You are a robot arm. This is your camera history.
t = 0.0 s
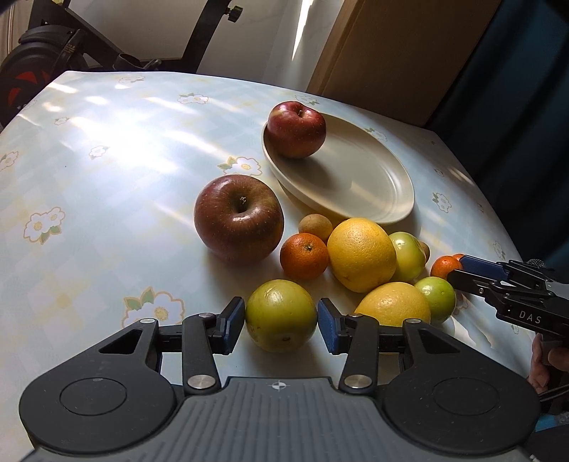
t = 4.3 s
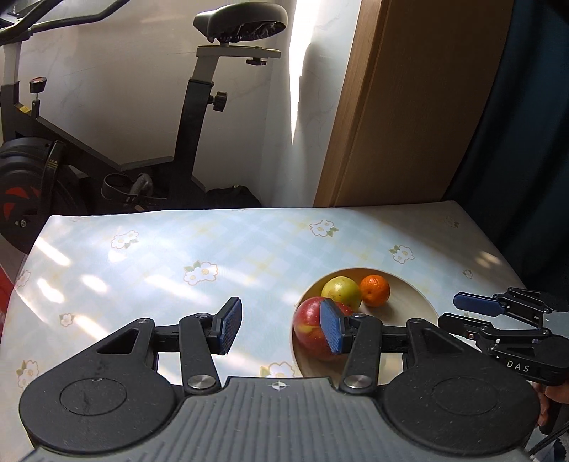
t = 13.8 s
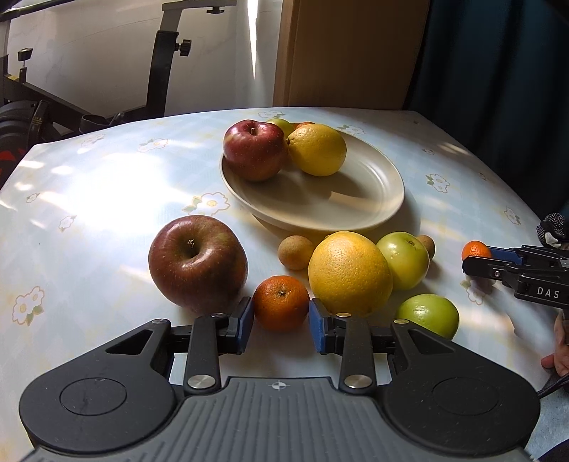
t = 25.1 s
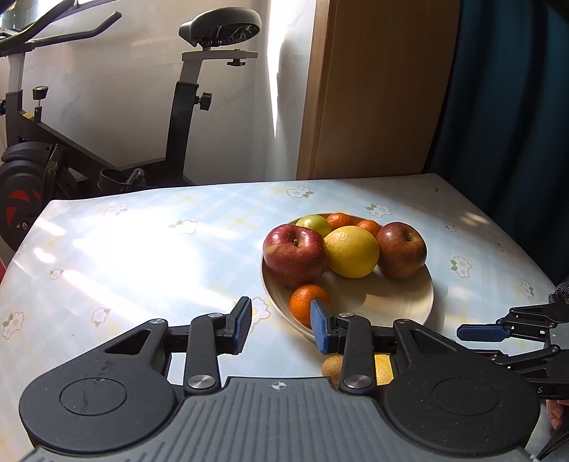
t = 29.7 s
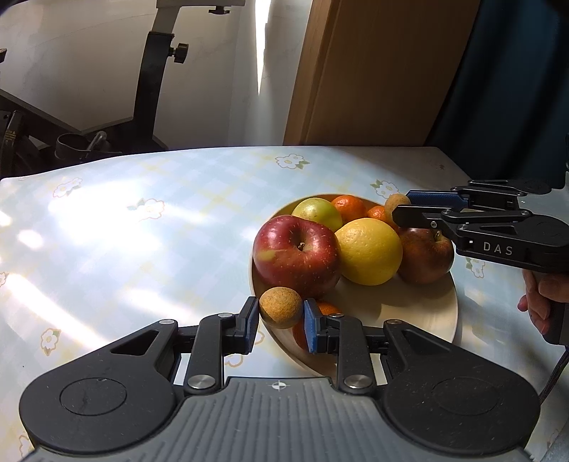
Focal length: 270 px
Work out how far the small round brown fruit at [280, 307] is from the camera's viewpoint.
0.146 metres

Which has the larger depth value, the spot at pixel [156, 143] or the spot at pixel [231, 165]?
the spot at pixel [156, 143]

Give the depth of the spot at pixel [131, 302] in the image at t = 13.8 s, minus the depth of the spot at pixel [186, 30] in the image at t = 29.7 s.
-0.446 metres

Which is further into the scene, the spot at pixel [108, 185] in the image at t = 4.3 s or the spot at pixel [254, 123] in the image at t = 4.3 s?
the spot at pixel [254, 123] in the image at t = 4.3 s

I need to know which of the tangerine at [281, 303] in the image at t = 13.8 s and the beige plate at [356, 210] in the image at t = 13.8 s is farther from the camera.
the beige plate

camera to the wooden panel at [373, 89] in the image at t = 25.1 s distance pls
0.424 metres

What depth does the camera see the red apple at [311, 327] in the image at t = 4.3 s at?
0.238 metres

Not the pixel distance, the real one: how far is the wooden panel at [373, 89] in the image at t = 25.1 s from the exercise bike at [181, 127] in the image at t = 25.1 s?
0.522 metres

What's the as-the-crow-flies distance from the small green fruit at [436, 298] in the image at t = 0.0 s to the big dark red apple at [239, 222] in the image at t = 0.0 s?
0.171 metres

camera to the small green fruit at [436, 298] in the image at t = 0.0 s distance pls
0.194 metres

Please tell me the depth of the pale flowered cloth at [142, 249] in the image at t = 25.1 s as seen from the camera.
0.318 metres

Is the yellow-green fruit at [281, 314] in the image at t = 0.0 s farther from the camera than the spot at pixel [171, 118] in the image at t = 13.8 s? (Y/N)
N

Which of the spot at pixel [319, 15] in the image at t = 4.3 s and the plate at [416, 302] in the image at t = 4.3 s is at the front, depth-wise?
the plate at [416, 302] in the image at t = 4.3 s

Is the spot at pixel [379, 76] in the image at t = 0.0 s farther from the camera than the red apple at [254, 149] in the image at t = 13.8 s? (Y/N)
Y

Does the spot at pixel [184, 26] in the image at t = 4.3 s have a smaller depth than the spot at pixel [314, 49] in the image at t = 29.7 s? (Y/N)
N

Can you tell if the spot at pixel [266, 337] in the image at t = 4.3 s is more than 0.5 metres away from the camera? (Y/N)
N

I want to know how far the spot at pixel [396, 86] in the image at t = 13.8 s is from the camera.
0.512 metres

